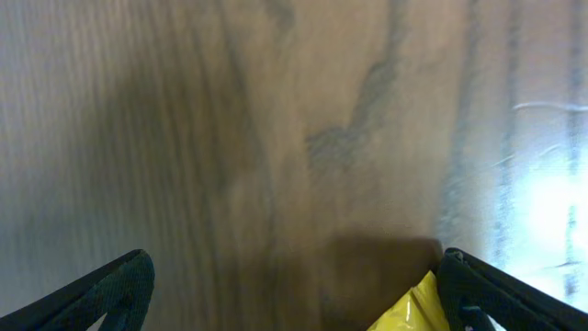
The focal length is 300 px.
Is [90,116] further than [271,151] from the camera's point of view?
Yes

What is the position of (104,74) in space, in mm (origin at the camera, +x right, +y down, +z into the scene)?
(-81, -39, 129)

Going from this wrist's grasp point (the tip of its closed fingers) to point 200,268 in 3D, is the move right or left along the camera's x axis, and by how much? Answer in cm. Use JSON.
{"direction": "left", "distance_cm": 3.6}

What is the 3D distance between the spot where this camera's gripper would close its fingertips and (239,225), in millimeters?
29

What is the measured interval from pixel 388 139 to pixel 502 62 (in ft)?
0.132

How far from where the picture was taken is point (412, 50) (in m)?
0.096

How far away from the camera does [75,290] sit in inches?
2.65

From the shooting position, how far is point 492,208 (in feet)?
0.299

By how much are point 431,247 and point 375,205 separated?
0.022 metres

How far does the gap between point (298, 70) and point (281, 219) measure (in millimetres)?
54

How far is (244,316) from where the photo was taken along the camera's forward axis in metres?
0.113

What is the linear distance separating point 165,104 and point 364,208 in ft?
0.287

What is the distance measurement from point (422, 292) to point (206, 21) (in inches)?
4.88

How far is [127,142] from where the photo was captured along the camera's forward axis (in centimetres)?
12.6

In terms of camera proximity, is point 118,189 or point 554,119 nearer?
point 554,119

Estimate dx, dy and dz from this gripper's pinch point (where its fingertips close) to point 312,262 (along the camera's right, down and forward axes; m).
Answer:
(0.008, 0.000, 0.011)

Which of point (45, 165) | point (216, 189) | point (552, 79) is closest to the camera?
point (552, 79)

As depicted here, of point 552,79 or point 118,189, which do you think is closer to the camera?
point 552,79

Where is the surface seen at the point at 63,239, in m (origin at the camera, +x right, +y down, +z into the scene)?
(-0.105, 0.035, 0.136)

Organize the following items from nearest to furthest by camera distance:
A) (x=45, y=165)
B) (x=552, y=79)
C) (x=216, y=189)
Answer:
(x=552, y=79) → (x=216, y=189) → (x=45, y=165)

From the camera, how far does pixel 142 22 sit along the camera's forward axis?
0.404 ft

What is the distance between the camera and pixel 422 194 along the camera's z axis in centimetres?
9.6

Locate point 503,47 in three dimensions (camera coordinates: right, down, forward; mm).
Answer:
(64, -36, 90)

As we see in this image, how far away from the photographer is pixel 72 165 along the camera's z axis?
0.440 feet

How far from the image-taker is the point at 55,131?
136 mm

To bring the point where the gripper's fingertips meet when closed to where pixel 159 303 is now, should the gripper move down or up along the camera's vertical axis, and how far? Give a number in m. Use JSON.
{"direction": "down", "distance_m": 0.023}

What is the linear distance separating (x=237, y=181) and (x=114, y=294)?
52mm
